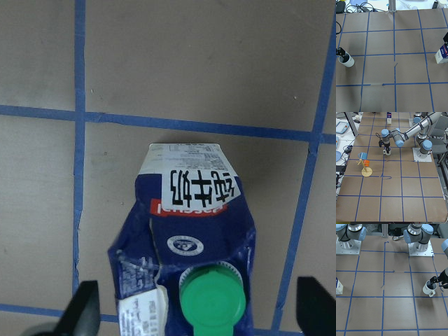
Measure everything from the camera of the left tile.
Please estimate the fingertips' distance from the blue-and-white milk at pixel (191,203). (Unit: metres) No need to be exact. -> Something like 0.05 m.
